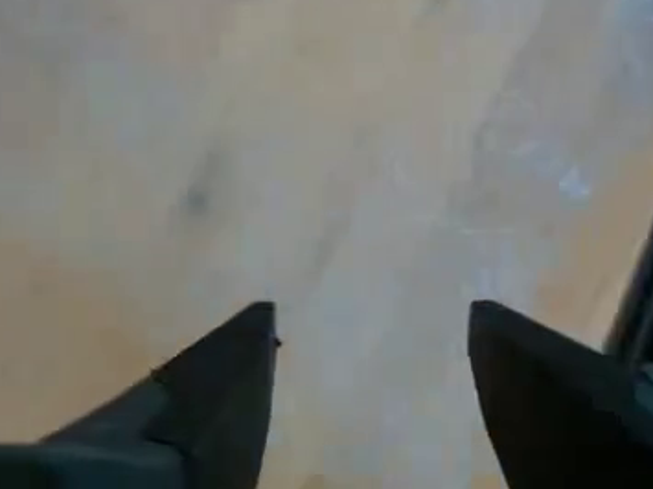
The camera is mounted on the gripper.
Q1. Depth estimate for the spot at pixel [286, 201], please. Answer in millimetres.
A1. 242 millimetres

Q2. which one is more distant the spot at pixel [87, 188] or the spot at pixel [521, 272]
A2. The spot at pixel [521, 272]

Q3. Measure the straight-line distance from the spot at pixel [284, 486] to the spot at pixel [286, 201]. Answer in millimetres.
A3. 115 millimetres

